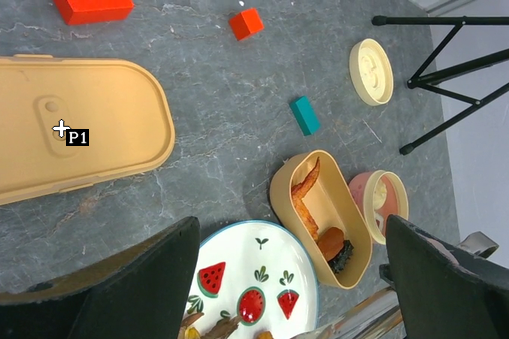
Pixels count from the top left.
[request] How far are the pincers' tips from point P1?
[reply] 0.213 m
